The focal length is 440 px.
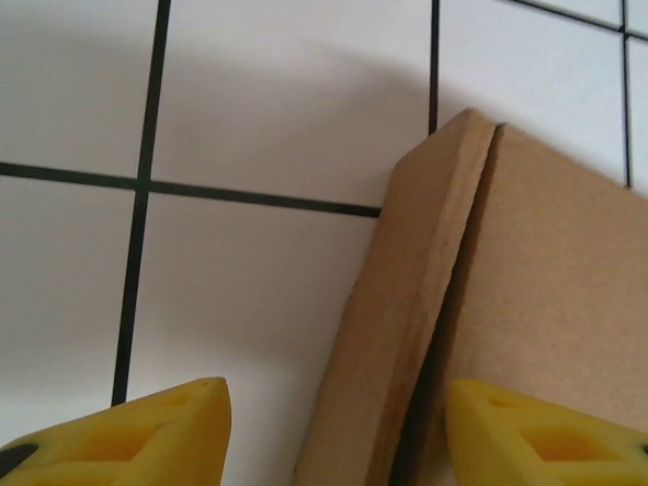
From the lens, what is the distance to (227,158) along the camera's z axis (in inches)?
5.61

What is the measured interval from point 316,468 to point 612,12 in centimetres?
23.2

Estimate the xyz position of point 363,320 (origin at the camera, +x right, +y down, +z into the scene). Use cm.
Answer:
(1.2, 2.3, 12.6)

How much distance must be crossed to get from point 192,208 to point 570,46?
0.581 ft

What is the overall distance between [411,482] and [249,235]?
86mm

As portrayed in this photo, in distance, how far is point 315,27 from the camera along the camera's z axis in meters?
0.156

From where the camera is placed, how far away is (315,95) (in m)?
0.153

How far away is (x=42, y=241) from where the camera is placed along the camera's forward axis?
0.125 meters

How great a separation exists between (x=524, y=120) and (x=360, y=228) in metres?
0.088

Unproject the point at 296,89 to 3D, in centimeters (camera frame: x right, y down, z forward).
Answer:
(-1.0, -5.4, 15.1)

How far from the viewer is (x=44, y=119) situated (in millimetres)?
129

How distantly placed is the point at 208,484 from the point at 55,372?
0.227 ft

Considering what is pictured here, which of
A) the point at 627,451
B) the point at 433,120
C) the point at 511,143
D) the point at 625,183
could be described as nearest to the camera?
the point at 627,451

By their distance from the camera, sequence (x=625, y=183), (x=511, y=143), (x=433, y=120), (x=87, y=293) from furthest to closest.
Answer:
(x=625, y=183), (x=433, y=120), (x=87, y=293), (x=511, y=143)

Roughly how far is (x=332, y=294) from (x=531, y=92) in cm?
12.1

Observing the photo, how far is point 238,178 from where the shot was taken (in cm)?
14.3

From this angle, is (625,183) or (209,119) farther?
(625,183)

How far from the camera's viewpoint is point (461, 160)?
0.104 metres

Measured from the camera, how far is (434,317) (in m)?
0.096

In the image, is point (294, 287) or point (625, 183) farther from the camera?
point (625, 183)

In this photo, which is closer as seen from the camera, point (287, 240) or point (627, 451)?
point (627, 451)

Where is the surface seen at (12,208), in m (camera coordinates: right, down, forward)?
(-0.089, -0.010, 0.124)

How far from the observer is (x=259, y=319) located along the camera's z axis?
140 millimetres
